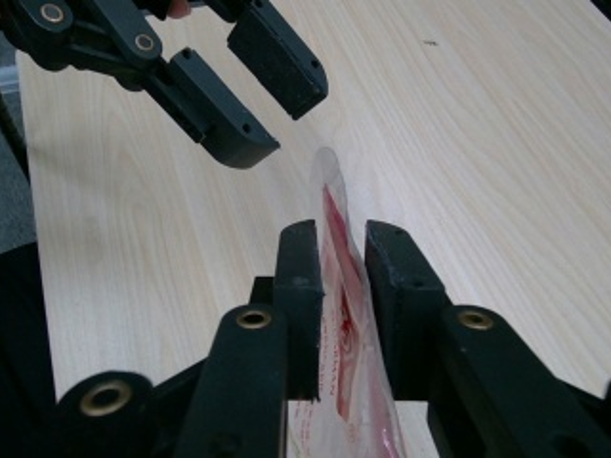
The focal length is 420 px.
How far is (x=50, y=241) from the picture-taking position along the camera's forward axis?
29.3 cm

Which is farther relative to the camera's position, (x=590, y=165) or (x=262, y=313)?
(x=590, y=165)

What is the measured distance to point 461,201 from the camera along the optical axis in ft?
1.10

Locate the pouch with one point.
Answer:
(335, 216)

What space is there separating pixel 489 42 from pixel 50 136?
418 millimetres

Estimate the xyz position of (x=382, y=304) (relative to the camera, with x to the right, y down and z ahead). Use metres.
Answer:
(0.015, 0.015, 0.083)

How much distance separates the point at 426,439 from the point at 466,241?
146 millimetres

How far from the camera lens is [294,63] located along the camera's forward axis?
151 mm

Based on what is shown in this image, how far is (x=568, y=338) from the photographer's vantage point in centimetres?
29.4

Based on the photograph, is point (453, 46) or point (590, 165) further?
point (453, 46)

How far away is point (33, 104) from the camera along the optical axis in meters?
0.34

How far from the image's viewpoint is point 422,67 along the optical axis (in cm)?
39.8

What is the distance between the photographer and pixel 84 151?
327 mm

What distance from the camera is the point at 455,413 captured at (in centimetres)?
6.9

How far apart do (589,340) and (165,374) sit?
0.29 meters

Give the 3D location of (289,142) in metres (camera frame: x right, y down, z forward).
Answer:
(-0.014, -0.072, 0.347)

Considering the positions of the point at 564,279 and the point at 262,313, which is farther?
the point at 564,279

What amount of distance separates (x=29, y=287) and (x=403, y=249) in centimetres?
35.8
